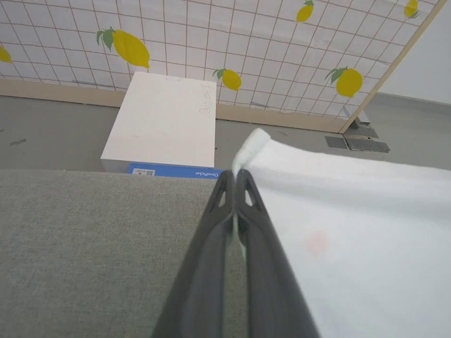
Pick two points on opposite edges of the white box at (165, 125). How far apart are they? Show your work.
Physical span ≈ 22.5 cm
Opposite edges: (115, 121), (215, 130)
Span in pixels = √((215 − 115)² + (130 − 121)²) = 100 px
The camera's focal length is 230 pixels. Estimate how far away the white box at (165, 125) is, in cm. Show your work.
Depth = focal length × physical span / span in pixels = 230 × 22.5 / 100 = 51.8 cm
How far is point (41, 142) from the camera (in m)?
0.615
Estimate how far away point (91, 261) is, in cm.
15.3
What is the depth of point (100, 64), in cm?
59.9
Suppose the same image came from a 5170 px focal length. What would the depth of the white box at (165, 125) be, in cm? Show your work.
Depth = focal length × physical span / span in pixels = 5170 × 22.5 / 100 = 1163.2 cm
